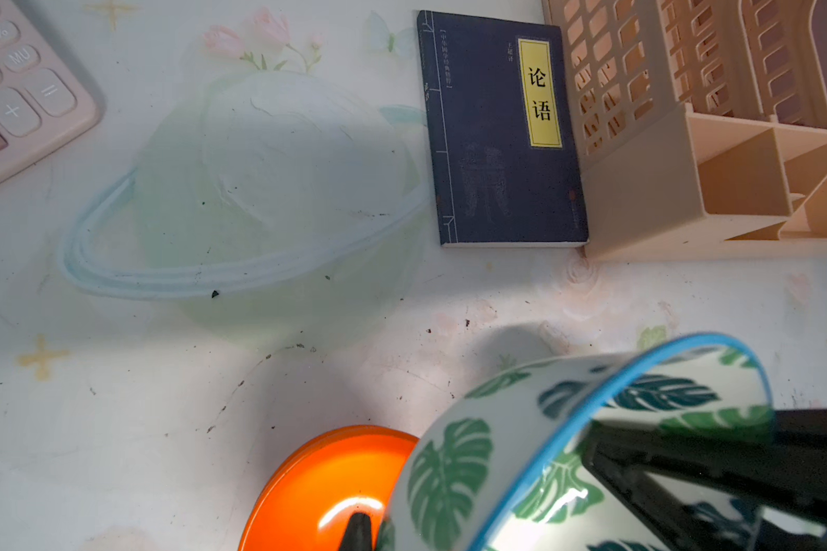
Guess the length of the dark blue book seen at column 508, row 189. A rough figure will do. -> About 18 centimeters
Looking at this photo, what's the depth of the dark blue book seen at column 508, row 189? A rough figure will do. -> About 28 centimeters
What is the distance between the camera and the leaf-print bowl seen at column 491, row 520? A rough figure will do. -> About 6 centimeters
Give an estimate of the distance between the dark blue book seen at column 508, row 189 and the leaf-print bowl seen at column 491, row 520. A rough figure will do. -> About 27 centimeters
